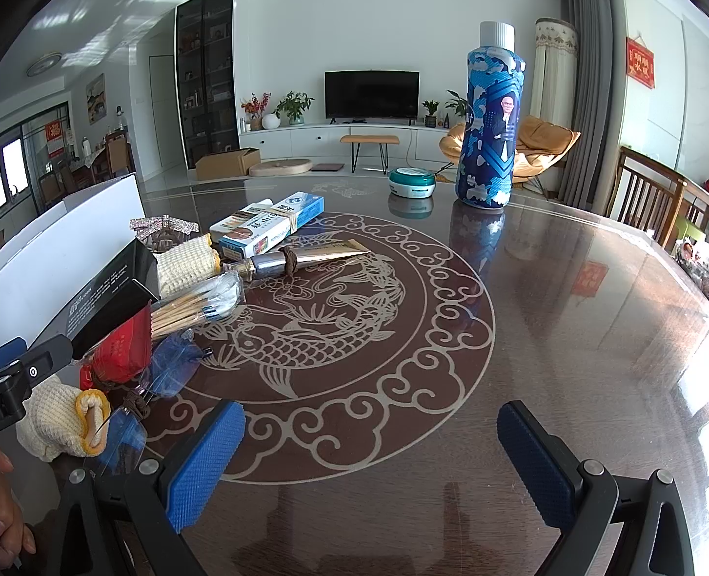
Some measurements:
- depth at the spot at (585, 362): 174 millimeters
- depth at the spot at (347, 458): 135 millimeters
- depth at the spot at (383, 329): 212 millimeters
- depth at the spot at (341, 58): 2283 millimeters
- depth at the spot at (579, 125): 1791 millimeters
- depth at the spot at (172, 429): 143 millimeters
